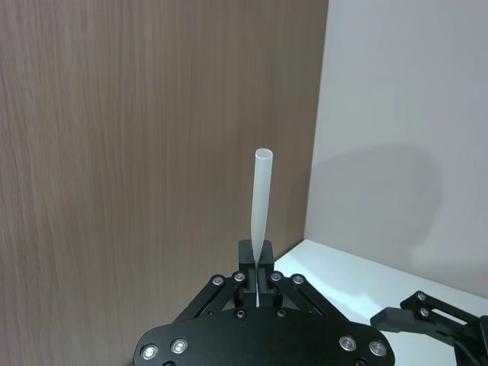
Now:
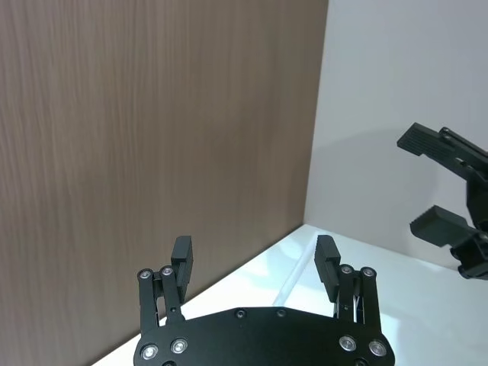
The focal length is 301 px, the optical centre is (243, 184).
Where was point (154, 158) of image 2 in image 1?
[144, 185]
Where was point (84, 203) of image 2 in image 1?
[67, 239]
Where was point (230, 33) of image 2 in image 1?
[224, 51]
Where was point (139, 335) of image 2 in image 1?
out of view
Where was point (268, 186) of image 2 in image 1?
hidden
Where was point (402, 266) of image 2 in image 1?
[405, 285]
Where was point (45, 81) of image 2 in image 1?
[22, 116]
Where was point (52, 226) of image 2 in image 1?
[33, 265]
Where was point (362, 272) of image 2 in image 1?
on the gripper
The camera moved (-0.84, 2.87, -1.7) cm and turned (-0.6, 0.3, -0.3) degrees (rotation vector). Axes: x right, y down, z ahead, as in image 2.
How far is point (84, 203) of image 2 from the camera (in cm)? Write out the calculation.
Same point in image 1: (67, 239)
Lens distortion: small
With the camera's turn undone = (67, 239) rotated by (0.6, -0.3, 0.3) degrees = (65, 235)
Disparity in y = 235 - 203 = 32 px
Pixels from centre = 235 - 184 = 51 px
Depth = (focal length · move down - pixels from centre · move ahead) / disparity = (301 · 2.87 - 51 · (-1.7)) / 32 = (863.87 - (-86.7)) / 32 = 950.57 / 32 = 29.7 cm
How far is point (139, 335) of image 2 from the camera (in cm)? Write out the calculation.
Same point in image 1: out of view, so can't triangulate
Depth by eye ≈ 39.5 cm
